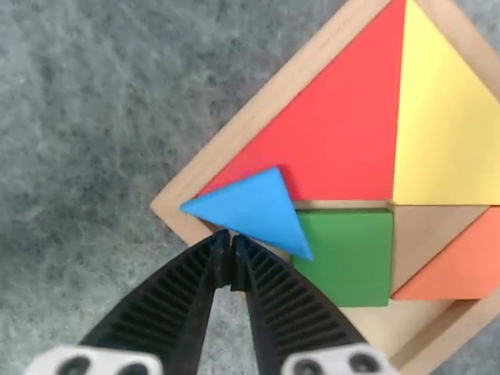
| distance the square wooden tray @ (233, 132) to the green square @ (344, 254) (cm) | 5.9 |
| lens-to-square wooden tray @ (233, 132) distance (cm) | 12.2 |
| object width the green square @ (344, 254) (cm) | 3.6 |
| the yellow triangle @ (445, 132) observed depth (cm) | 12.1 |
